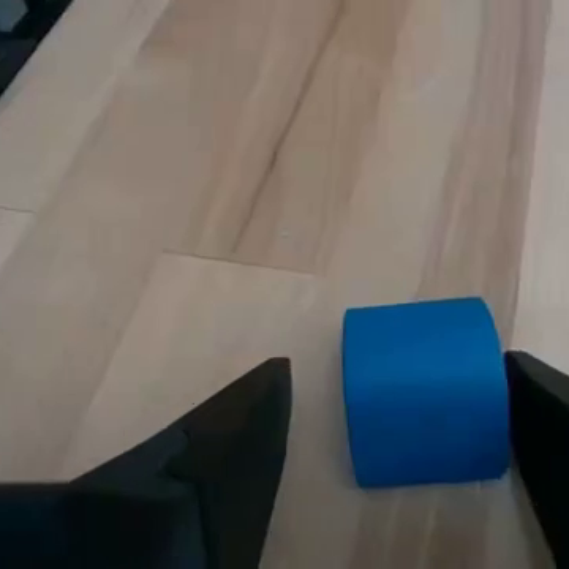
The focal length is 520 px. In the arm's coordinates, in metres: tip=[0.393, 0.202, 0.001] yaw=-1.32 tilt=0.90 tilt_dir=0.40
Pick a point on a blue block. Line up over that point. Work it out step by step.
Blue block: pixel (421, 388)
Where the gripper would land: (397, 375)
Error right in the image ≈ 0.006 m
Error up in the image ≈ -0.009 m
Image right, in the arm's axes = (cos(yaw), sin(yaw)) = (cos(-1.32), sin(-1.32)) = (0.248, -0.969)
Image up, in the arm's axes = (-sin(yaw), cos(yaw)) = (0.969, 0.248)
Move = error right × image right + error up × image up = 0.006 × (0.248, -0.969) + (-0.009) × (0.969, 0.248) = (-0.007, -0.008) m
Target = tip + move = (0.393, 0.202) + (-0.007, -0.008) = (0.386, 0.194) m
Distance to move = √((-0.007)² + (-0.008)²) = 0.011 m
Lined up before the move (within 0.02 m)? 0.011 < 0.02, so yes
